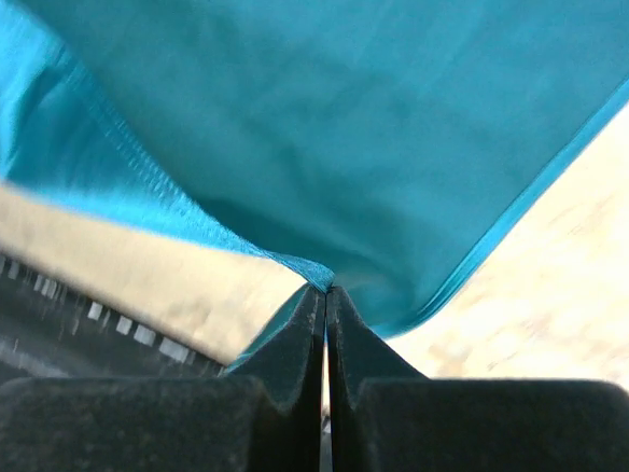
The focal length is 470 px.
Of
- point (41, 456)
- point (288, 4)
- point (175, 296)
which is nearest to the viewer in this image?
point (41, 456)

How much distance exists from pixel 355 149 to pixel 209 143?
3.07 inches

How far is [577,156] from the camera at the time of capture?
0.769ft

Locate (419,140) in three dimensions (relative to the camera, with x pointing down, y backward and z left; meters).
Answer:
(-0.049, -0.239, -0.054)

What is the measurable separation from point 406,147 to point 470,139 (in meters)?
0.032

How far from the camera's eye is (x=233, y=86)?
0.798ft

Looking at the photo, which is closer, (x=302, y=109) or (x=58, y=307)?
(x=302, y=109)

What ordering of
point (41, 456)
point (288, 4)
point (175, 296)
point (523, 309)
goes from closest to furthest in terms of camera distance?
point (41, 456) < point (288, 4) < point (523, 309) < point (175, 296)

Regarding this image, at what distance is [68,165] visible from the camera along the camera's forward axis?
0.861 ft

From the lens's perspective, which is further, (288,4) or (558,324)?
(558,324)

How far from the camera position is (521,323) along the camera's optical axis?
0.889ft

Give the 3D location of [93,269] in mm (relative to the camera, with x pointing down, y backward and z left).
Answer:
(22, -300, 140)

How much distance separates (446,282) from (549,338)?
0.074 m

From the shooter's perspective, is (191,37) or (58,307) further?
(58,307)

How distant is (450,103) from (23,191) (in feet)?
0.793

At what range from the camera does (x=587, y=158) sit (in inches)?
9.23

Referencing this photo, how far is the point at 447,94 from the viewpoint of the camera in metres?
0.230

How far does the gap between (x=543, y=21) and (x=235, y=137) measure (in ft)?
0.522

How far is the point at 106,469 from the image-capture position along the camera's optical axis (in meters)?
0.030

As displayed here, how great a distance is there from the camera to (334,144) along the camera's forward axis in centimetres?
24.4

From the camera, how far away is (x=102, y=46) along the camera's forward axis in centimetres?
24.5

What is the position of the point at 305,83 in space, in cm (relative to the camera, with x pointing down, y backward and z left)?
(-7.7, -23.7, 0.4)

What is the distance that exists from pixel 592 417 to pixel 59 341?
35.1cm
